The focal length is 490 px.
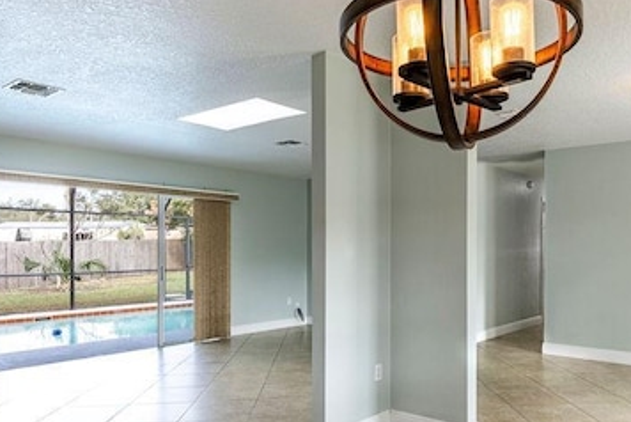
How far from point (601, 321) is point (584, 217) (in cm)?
126

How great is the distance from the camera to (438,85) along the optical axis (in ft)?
3.41

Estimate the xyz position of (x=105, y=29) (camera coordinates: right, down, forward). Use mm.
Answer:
(-1111, -975, 3059)

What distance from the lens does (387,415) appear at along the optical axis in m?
3.39

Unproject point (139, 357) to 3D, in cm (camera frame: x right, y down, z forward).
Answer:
(-211, 184, 634)

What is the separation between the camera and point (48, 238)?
350 inches

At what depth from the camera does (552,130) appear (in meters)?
4.84

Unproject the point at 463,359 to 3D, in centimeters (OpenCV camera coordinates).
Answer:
(99, 99, 306)

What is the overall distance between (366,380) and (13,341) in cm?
663

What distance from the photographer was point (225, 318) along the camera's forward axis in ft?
25.0

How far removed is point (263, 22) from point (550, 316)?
15.7 ft

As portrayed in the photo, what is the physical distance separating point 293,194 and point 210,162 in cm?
181

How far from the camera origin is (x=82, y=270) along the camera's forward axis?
949 cm

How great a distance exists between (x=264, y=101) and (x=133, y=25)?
4.85ft

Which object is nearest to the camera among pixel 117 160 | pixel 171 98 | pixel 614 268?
pixel 171 98

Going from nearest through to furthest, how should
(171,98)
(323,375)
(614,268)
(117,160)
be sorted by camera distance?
(323,375) < (171,98) < (614,268) < (117,160)

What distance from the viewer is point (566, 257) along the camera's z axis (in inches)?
218

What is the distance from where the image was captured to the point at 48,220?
841 centimetres

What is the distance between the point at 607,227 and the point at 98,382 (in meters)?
5.75

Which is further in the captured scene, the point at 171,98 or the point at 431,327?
the point at 171,98

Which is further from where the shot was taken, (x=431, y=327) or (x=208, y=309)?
(x=208, y=309)

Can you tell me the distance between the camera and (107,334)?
8739 millimetres
